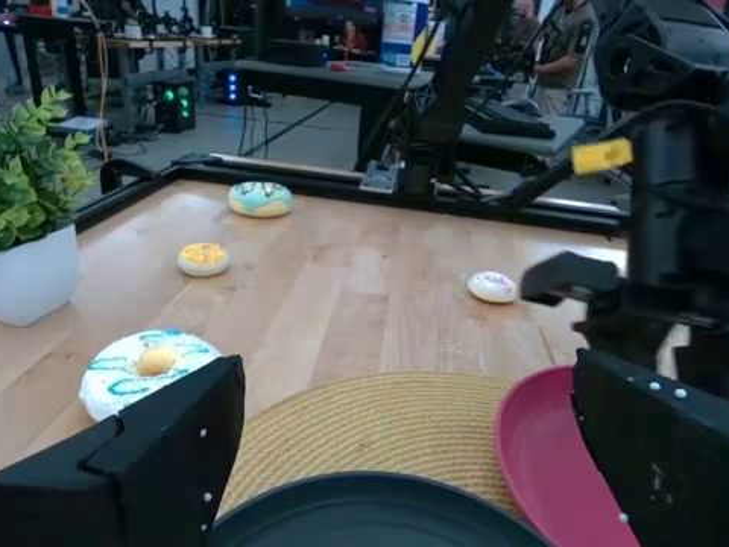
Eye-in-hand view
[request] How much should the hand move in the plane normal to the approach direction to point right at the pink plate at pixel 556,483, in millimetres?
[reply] Right by 105 millimetres, down by 155 millimetres.
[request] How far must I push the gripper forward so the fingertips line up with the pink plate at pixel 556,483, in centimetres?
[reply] 13.2 centimetres.
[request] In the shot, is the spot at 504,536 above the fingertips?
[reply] No.
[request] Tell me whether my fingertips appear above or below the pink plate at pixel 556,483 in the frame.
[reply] Above.
